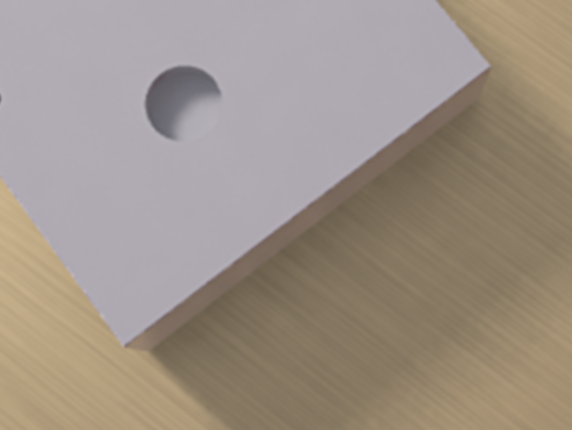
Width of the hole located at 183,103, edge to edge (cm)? 2.5 cm
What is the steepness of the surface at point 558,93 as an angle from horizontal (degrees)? 0 deg
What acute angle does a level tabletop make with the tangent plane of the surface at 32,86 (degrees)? 0 deg
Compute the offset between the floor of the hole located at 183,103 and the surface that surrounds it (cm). 0.8 cm
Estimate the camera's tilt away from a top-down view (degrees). 9 deg
